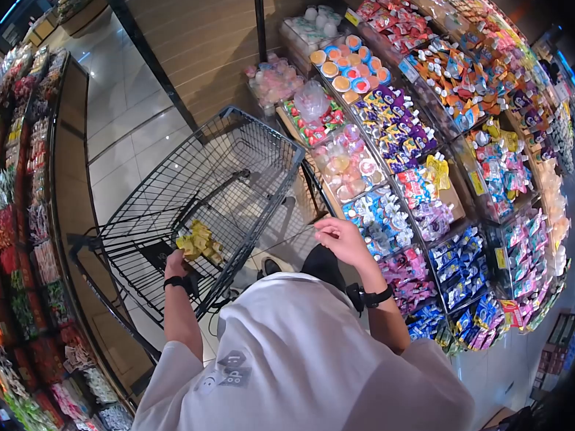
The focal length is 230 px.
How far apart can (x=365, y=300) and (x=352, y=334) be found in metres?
0.174

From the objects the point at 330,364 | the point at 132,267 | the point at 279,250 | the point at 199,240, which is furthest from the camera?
the point at 279,250

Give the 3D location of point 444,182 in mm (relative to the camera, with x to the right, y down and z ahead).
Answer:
(587, -118, 685)

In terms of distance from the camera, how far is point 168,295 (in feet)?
1.664

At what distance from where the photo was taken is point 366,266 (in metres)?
0.446

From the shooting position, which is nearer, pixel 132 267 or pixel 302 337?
pixel 302 337

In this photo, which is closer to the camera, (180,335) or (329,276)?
(180,335)

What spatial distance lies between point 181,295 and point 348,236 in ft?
1.445

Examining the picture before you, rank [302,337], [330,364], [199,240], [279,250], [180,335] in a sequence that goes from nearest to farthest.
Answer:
[330,364] → [302,337] → [180,335] → [199,240] → [279,250]

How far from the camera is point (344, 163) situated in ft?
2.947

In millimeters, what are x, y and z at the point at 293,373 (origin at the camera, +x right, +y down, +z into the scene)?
(10, 196, 231)

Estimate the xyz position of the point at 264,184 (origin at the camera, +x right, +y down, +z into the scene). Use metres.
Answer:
(-0.151, -0.202, 1.461)

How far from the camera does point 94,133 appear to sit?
56.39 inches

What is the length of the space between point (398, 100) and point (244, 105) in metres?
1.033

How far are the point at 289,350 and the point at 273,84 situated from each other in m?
1.137

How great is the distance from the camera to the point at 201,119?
4.109 ft

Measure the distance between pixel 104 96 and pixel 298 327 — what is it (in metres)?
2.575

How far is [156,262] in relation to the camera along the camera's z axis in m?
0.764

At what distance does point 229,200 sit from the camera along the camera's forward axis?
1.139 metres

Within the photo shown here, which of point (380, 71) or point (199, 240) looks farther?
point (199, 240)

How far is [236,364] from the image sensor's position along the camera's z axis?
0.250 m

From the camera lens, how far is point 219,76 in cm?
100.2

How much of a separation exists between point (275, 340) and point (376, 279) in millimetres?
253
